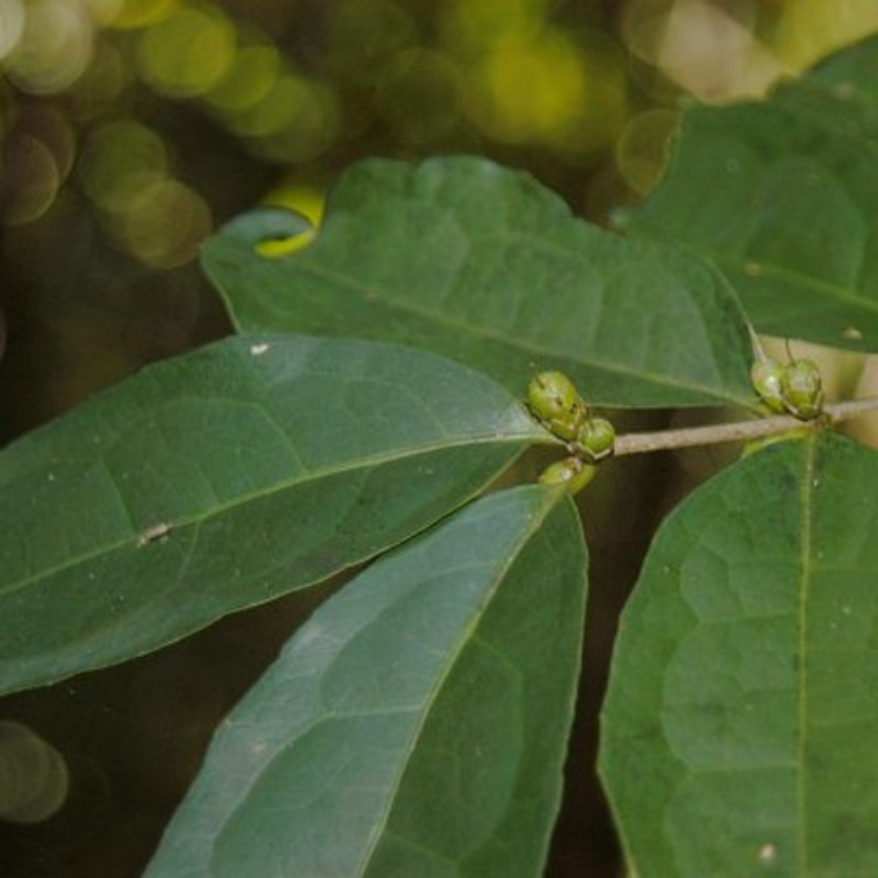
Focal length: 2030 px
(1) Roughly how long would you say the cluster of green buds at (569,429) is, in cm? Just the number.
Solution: 1.4
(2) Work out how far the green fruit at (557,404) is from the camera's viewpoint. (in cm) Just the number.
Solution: 23.5
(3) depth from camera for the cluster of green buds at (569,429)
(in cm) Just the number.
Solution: 23.5
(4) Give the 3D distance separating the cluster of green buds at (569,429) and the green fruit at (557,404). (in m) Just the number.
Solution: 0.003
